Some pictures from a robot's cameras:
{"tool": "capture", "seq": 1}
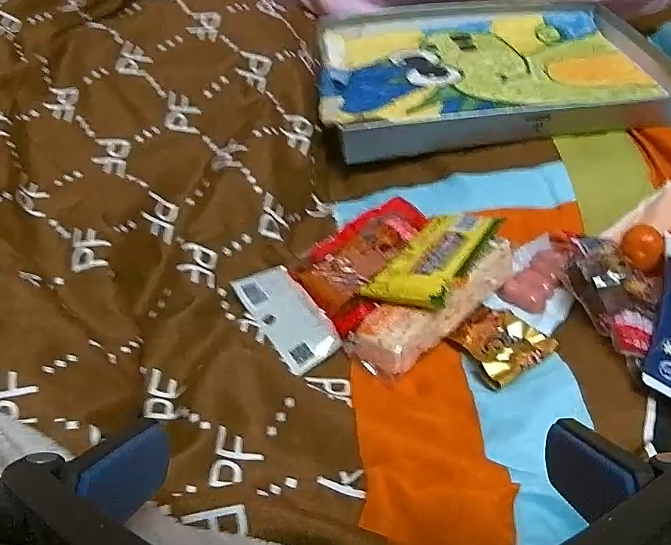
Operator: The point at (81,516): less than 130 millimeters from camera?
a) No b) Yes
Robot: b
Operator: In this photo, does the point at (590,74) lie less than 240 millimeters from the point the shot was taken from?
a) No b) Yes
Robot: a
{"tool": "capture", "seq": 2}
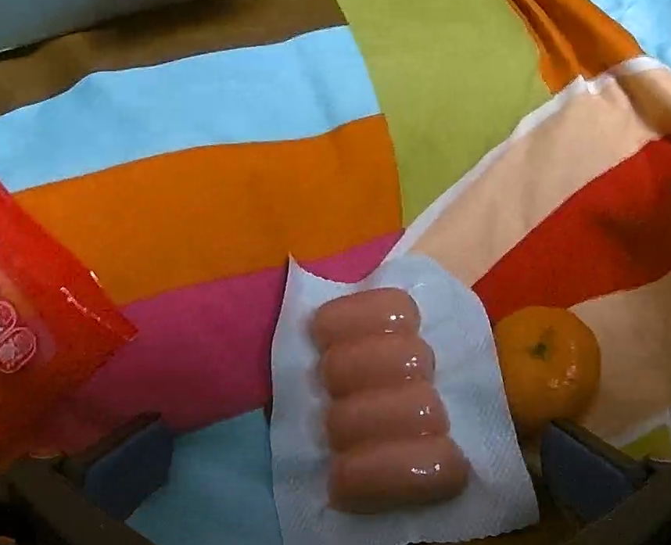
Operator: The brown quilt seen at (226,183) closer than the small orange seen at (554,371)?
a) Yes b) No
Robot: b
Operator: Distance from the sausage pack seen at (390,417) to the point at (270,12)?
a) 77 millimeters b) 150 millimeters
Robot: b
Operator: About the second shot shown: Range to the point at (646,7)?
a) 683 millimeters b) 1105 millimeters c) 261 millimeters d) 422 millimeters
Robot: c
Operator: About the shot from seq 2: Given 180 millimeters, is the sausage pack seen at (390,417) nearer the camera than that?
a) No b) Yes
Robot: b
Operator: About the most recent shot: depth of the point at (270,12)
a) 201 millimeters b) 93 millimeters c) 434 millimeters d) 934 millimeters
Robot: a
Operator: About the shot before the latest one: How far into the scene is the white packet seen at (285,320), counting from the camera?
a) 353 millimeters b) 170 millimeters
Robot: a
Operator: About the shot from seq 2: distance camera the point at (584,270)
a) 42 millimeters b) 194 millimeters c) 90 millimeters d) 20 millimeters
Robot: b
